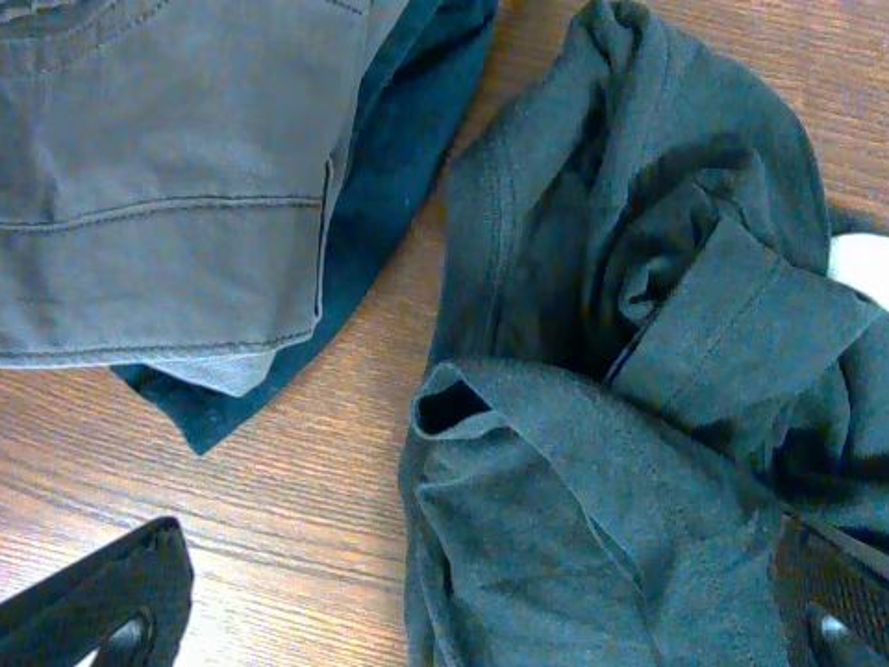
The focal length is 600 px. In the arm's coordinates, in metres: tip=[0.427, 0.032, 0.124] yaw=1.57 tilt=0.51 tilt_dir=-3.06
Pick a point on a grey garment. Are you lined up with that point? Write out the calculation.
Grey garment: at (123, 128)
Going straight down, the gripper lands at: (496, 457)
Gap right in the image ≈ -0.090 m
Gap up in the image ≈ 0.086 m
Image right, in the arm's axes = (cos(yaw), sin(yaw)) = (cos(1.57), sin(1.57)) = (0.001, 1.000)
Image up, in the arm's axes = (-sin(yaw), cos(yaw)) = (-1.000, 0.001)
Move = gap right · image right + gap up · image up = -0.090 · (0.001, 1.000) + 0.086 · (-1.000, 0.001) = (-0.086, -0.090) m
New position = tip + move = (0.427, 0.032) + (-0.086, -0.090) = (0.341, -0.058) m
Distance to move = √((-0.086)² + (-0.090)²) = 0.124 m
Lined up (within 0.02 m)? 0.124 ≥ 0.02, so no
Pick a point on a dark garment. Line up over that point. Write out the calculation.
Dark garment: at (428, 65)
Going straight down, the gripper lands at: (496, 457)
Gap right in the image ≈ -0.025 m
Gap up in the image ≈ 0.133 m
Image right, in the arm's axes = (cos(yaw), sin(yaw)) = (cos(1.57), sin(1.57)) = (0.001, 1.000)
Image up, in the arm's axes = (-sin(yaw), cos(yaw)) = (-1.000, 0.001)
Move = gap right · image right + gap up · image up = -0.025 · (0.001, 1.000) + 0.133 · (-1.000, 0.001) = (-0.133, -0.025) m
New position = tip + move = (0.427, 0.032) + (-0.133, -0.025) = (0.294, 0.007) m
Distance to move = √((-0.133)² + (-0.025)²) = 0.135 m
Already lined up (within 0.02 m)? 0.135 ≥ 0.02, so no
